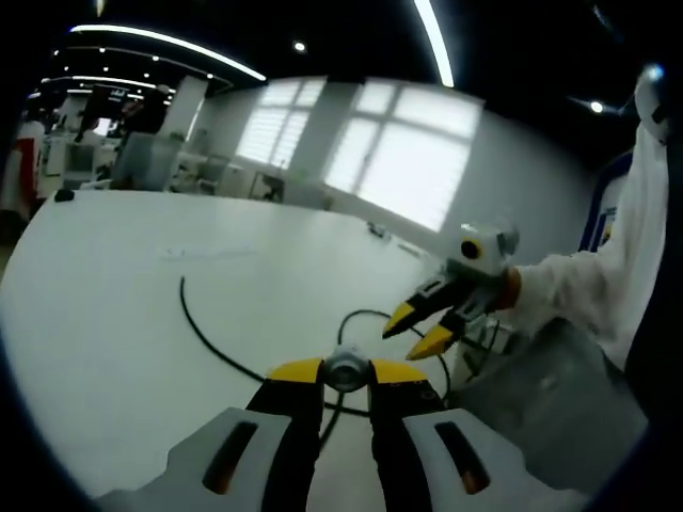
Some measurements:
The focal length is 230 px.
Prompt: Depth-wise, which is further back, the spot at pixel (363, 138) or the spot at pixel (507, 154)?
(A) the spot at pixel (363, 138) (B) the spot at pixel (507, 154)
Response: (A)

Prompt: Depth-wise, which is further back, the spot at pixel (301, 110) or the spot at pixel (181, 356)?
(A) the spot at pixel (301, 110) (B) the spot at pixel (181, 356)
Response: (A)

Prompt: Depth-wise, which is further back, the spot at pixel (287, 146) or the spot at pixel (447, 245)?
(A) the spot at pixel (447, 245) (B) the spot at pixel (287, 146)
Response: (B)

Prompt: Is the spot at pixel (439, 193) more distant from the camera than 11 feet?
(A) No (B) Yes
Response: (A)

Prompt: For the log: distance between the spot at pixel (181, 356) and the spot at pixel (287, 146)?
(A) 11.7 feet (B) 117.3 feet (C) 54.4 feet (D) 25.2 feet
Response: (A)

